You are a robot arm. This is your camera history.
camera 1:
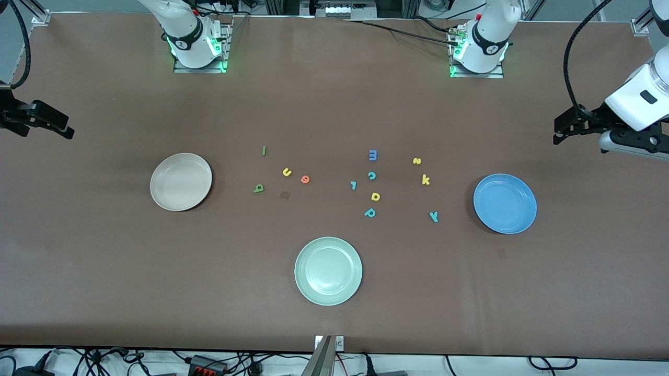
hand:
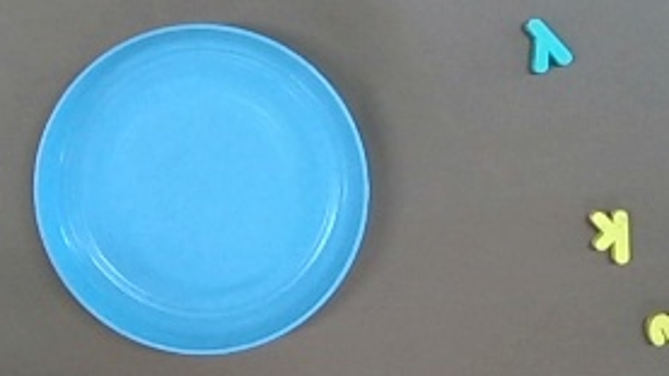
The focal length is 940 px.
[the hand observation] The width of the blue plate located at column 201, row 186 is 20.0 centimetres.
